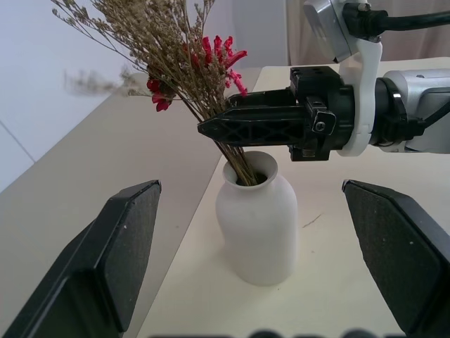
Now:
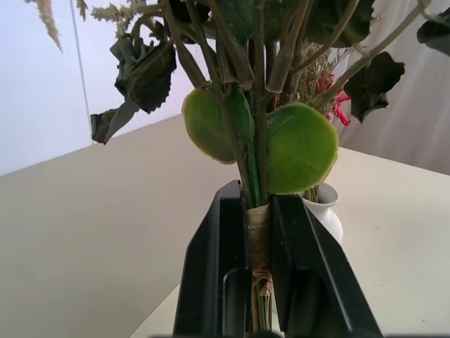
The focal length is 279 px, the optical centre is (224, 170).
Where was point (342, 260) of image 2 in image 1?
on the gripper
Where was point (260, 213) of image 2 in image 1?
moved
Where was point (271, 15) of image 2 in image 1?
moved
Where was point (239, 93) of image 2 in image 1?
moved
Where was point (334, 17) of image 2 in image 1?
moved
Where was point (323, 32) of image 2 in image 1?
moved
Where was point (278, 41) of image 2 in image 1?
moved
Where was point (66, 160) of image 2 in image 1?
[22, 189]
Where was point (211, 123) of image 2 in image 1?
moved
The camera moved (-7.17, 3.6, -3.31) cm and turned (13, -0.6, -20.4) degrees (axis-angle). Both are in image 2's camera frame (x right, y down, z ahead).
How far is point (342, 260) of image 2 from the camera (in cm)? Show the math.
Match in image 1: it moves with the camera, so can't triangulate
Estimated depth ≈ 6.5 cm
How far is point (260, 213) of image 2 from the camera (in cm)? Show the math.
Match in image 1: it moved, so can't triangulate
Estimated depth ≈ 8.5 cm
